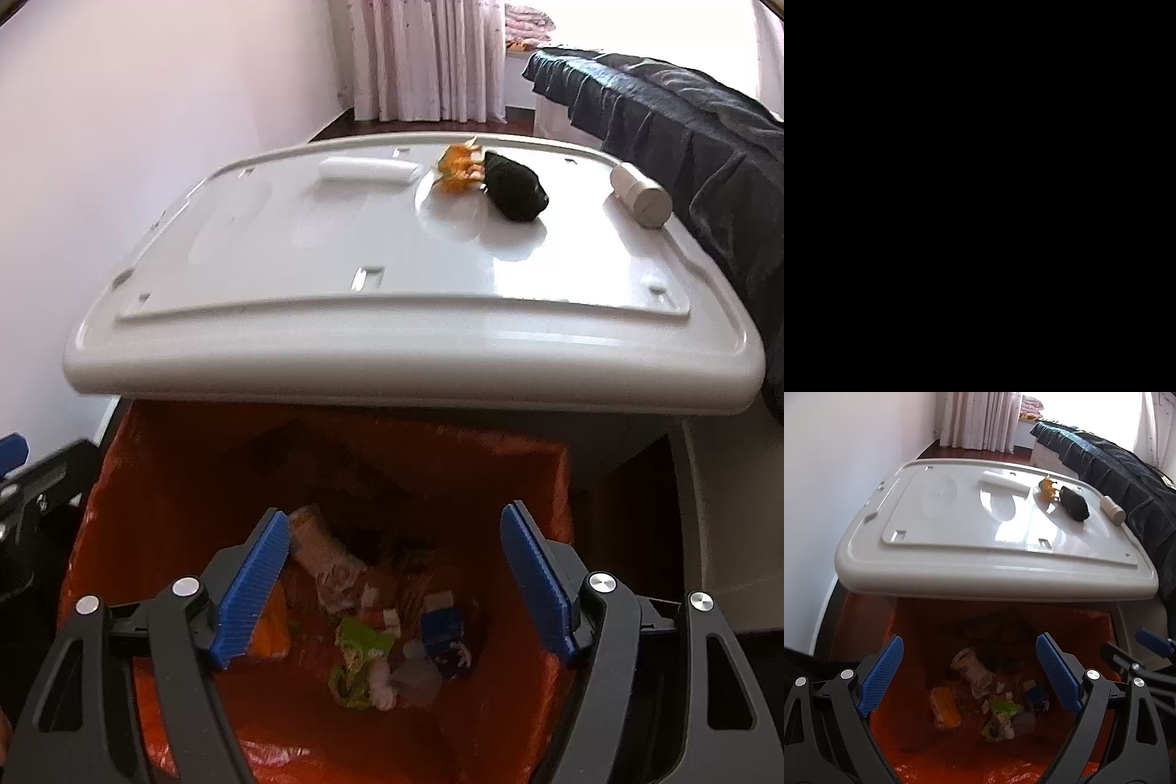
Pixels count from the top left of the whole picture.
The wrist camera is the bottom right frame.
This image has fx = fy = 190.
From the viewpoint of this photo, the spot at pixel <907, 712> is 9.3 inches away.
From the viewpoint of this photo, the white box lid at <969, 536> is 10.4 inches away.
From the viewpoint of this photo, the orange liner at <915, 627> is 11.6 inches away.
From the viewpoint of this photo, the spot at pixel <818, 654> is 14.1 inches away.
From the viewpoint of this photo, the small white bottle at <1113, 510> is 14.0 inches away.
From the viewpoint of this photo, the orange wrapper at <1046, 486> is 14.3 inches away.
